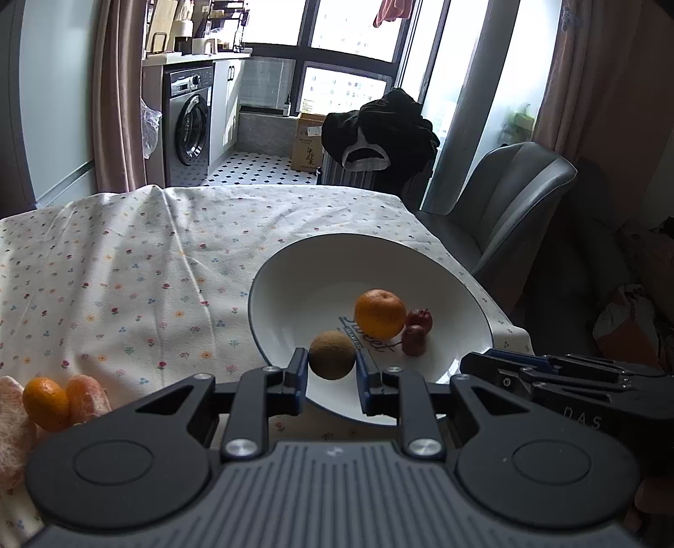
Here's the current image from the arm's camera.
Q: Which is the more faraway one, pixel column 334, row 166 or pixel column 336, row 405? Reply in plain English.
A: It's pixel column 334, row 166.
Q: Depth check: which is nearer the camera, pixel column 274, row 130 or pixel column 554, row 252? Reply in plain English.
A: Pixel column 554, row 252 is in front.
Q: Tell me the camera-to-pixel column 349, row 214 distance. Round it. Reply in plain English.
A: That's 17 in.
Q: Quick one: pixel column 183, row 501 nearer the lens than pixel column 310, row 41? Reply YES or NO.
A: YES.
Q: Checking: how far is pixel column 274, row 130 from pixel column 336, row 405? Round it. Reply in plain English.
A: Just about 105 in.
